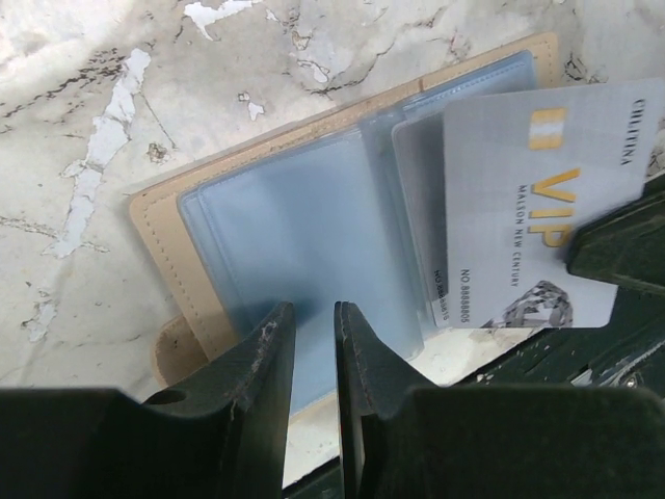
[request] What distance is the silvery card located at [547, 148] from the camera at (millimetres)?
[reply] The depth is 123 millimetres.
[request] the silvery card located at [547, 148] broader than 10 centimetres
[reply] No
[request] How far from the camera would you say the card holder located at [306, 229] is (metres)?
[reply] 0.15 metres or so.
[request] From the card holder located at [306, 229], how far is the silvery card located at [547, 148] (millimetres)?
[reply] ~76 millimetres
